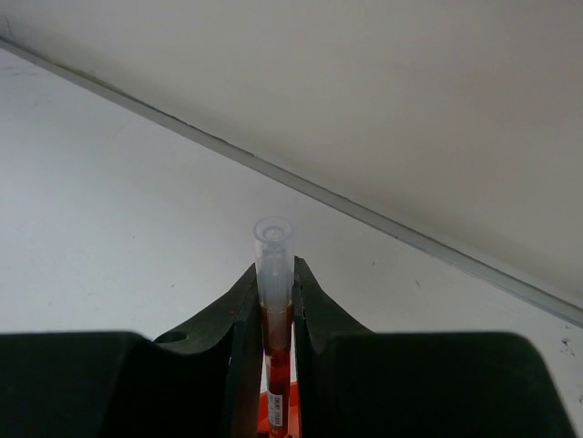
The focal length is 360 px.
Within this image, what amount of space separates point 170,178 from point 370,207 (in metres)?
0.233

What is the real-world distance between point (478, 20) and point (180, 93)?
0.350 meters

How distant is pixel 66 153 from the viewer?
0.447 metres

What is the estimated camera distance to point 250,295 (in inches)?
4.09

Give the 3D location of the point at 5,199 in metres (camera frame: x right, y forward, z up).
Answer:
(-0.328, 0.406, 0.025)

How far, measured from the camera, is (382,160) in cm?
34.6

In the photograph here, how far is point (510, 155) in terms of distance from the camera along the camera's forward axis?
26.8 centimetres

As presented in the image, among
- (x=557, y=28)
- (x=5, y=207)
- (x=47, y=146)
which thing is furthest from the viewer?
(x=47, y=146)

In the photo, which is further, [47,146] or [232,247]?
[47,146]

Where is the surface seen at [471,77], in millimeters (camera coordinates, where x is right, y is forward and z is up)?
(122, 244, 99)

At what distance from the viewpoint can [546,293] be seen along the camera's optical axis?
1.118ft

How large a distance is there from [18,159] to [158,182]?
0.621 feet

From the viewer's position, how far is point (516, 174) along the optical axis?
27.7cm

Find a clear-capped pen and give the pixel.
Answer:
(274,251)

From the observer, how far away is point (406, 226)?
1.268ft

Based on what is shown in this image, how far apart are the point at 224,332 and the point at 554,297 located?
373 mm

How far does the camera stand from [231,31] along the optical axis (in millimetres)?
333

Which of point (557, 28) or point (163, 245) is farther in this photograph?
point (163, 245)
